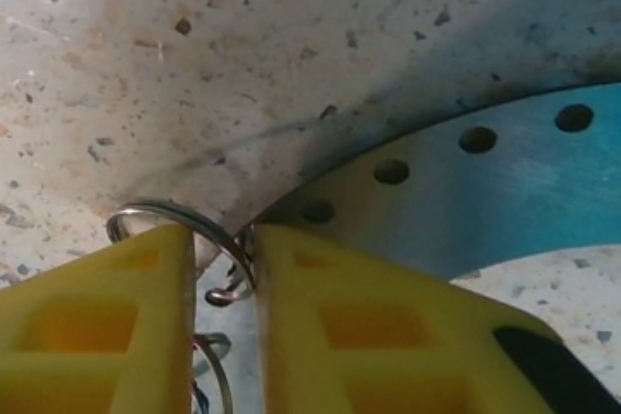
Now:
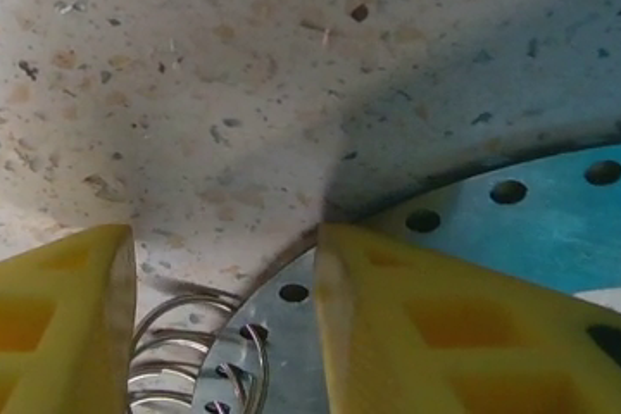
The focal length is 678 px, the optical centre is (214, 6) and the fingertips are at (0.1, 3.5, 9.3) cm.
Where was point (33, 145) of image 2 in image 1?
out of view
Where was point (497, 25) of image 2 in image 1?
[311, 21]
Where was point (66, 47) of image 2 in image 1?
out of view
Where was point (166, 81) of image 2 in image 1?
[37, 110]
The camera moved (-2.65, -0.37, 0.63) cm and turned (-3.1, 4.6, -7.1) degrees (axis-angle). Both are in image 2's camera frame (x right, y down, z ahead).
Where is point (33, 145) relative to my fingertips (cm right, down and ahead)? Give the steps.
Same point in image 1: out of view, so can't triangulate
Depth ≈ 9.0 cm
Right of the camera = (x − centre x) × depth / focal length = (33 − 214) × 9.0 / 678 = -2.4 cm
Down from the camera = (y − centre y) × depth / focal length = (145 − 6) × 9.0 / 678 = 1.8 cm
From the fingertips = (right, down, depth) − fingertips = (-2.4, 1.8, 9.0) − (0.1, 3.5, 9.3) = (-2.5, -1.7, -0.3) cm
Between the fingers? maybe
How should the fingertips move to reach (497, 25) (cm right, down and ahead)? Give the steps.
Same point in image 1: (311, 21)
Lens distortion: small
With the camera's turn undone = (311, 21) rotated by (3.1, -4.6, 7.1) degrees = (256, -7)
Disparity in x = 256 − 497 = -241 px
Pixels from centre = 256 − 214 = 42 px
Depth = (focal length × move right − pixels from centre × move ahead) / disparity = (678 × (-2.65) − 42 × 0.63) / (-241) = (-1796.7 − 26.46) / (-241) = -1823.16 / (-241) = 7.6 cm
Right of the camera = (x − centre x) × depth / focal length = (497 − 214) × 7.6 / 678 = 3.2 cm
Down from the camera = (y − centre y) × depth / focal length = (25 − 6) × 7.6 / 678 = 0.2 cm
From the fingertips = (right, down, depth) − fingertips = (3.2, 0.2, 7.6) − (0.1, 3.5, 9.3) = (3.1, -3.3, -1.7) cm
Between the fingers? no
